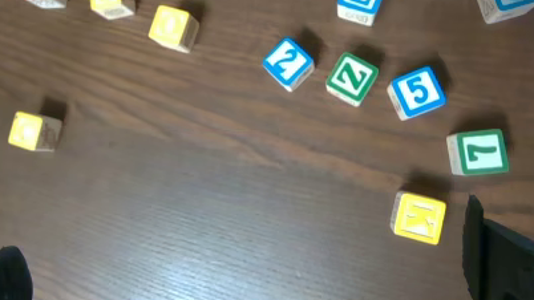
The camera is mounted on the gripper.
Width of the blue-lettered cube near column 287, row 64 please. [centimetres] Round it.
Just about 3 cm.

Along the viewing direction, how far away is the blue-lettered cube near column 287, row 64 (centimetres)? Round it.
Around 34 cm.

